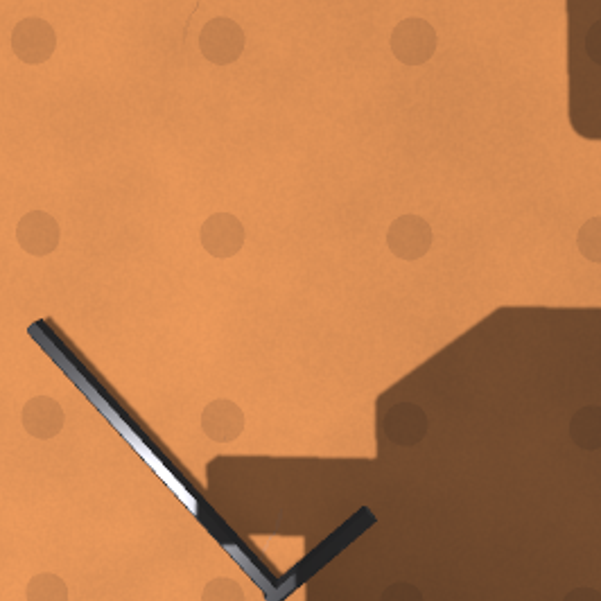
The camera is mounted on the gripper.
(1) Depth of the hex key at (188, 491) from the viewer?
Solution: 5.2 inches
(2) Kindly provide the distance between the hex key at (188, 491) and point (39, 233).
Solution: 2.1 inches
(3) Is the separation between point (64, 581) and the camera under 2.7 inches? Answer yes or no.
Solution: No
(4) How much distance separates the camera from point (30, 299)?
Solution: 5.5 inches
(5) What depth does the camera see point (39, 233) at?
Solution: 5.5 inches
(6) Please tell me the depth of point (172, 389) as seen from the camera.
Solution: 5.4 inches
